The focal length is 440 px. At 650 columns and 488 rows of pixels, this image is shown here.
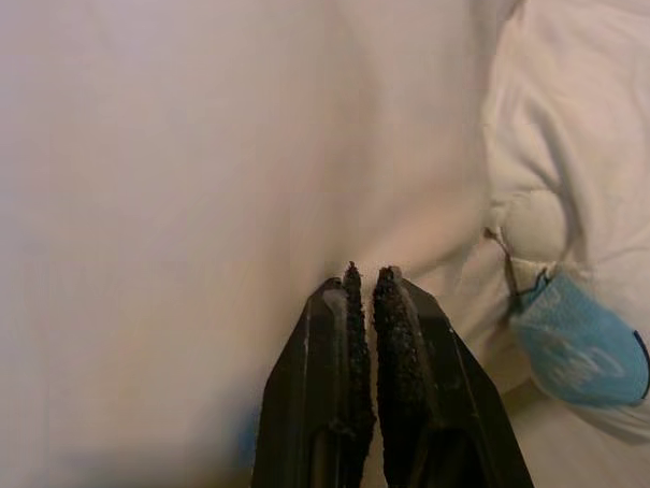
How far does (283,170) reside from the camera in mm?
97

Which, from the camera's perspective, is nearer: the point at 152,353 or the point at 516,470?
the point at 516,470

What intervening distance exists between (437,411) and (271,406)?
27mm

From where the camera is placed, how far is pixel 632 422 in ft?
0.754

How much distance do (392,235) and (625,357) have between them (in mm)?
174

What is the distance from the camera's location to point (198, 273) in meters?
0.089

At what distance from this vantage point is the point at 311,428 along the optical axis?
0.065 m

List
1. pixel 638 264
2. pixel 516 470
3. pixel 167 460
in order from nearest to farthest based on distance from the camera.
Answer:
1. pixel 516 470
2. pixel 167 460
3. pixel 638 264

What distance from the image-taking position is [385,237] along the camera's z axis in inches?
4.60

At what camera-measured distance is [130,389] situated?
0.273ft

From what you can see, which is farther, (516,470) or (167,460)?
(167,460)

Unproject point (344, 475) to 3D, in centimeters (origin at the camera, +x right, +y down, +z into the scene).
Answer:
(0.3, 3.8, 7.0)

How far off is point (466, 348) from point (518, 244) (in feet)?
0.575

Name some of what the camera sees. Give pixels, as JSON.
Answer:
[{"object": "pillow cloth", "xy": [174, 202]}]

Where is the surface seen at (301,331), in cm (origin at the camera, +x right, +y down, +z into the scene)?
(-0.5, 1.7, 8.4)

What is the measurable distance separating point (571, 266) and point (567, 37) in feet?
0.455

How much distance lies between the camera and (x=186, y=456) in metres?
0.083

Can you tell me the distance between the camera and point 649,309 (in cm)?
21.0
